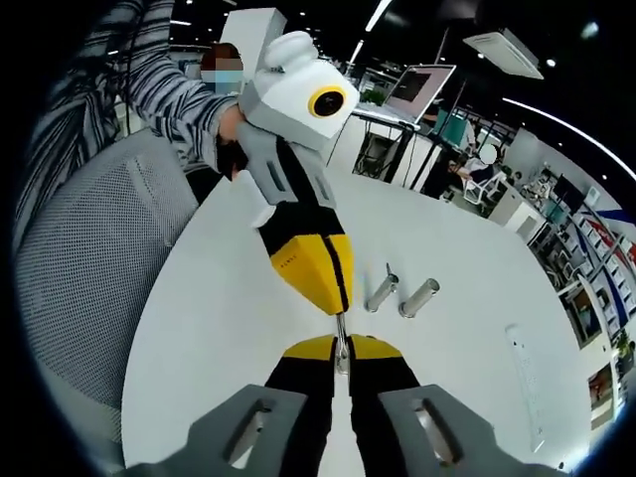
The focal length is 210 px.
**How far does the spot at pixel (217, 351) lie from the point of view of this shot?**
I'd estimate 0.167 metres.

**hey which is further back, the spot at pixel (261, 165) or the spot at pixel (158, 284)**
the spot at pixel (158, 284)

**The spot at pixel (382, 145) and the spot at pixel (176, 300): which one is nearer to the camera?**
The spot at pixel (176, 300) is closest.

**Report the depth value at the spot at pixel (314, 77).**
The spot at pixel (314, 77) sits about 0.102 metres away.

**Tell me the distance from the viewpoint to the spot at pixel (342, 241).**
Estimated at 0.138 metres.

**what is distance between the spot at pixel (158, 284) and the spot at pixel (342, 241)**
About 0.230 metres, straight-line.

